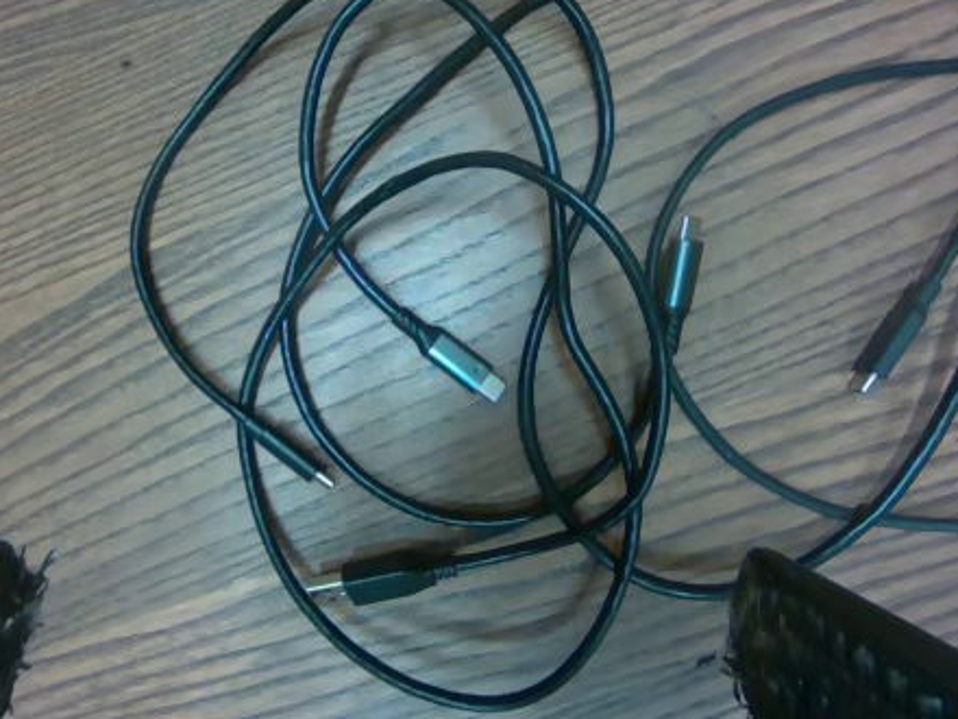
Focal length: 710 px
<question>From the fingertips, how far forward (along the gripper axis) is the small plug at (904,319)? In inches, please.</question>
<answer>5.0 inches</answer>
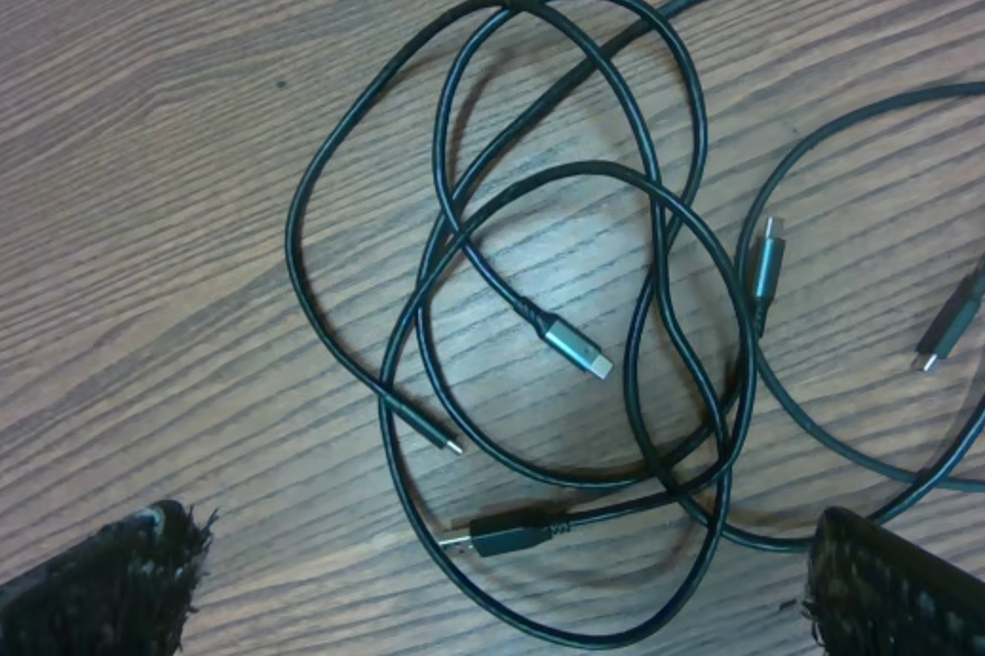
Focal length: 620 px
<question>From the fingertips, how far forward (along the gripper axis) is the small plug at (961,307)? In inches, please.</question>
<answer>5.0 inches</answer>
